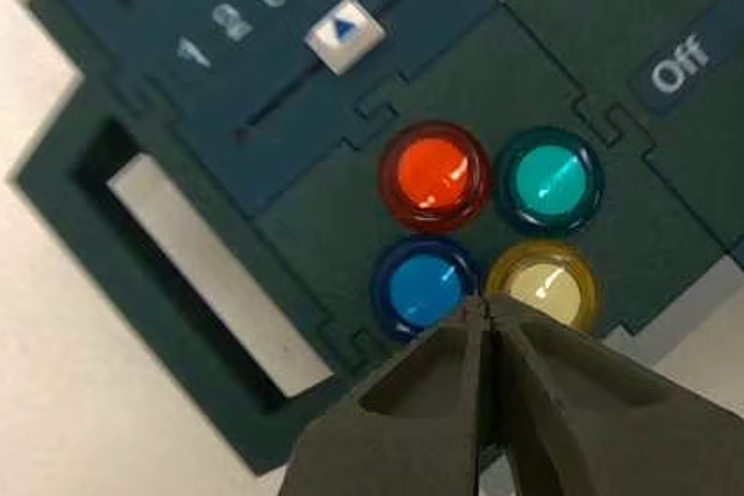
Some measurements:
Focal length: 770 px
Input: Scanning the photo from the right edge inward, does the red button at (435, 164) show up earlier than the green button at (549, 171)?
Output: no
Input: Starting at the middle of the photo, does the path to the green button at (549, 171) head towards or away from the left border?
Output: away from
